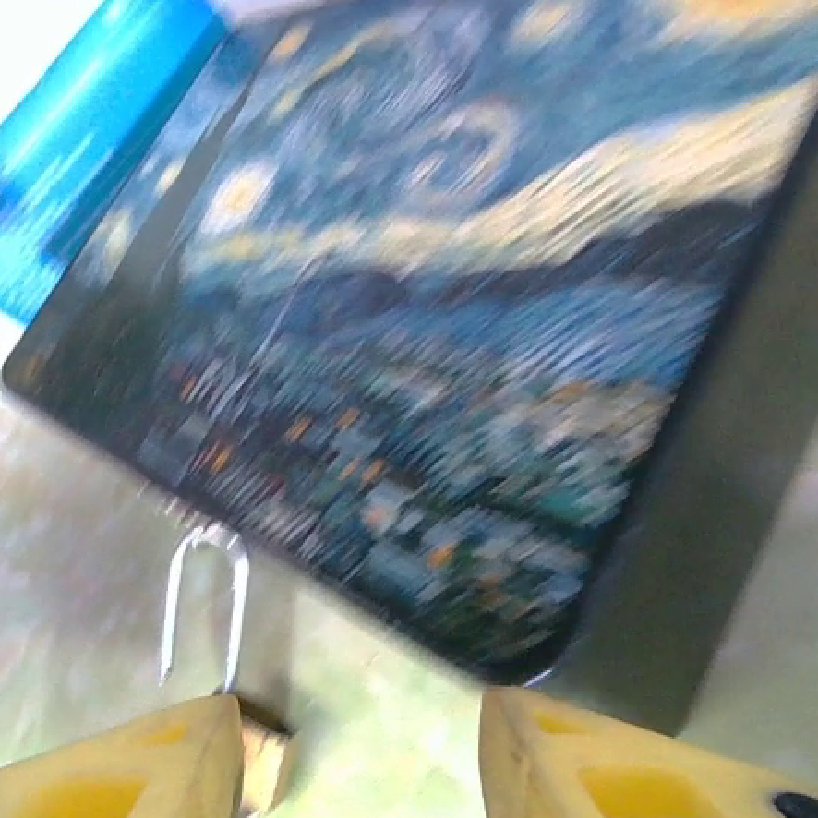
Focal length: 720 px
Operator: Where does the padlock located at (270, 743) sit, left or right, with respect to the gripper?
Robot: left
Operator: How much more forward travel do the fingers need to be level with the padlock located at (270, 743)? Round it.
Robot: about 8 cm
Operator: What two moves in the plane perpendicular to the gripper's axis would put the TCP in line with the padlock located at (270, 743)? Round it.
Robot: 2 cm to the left; 9 cm down
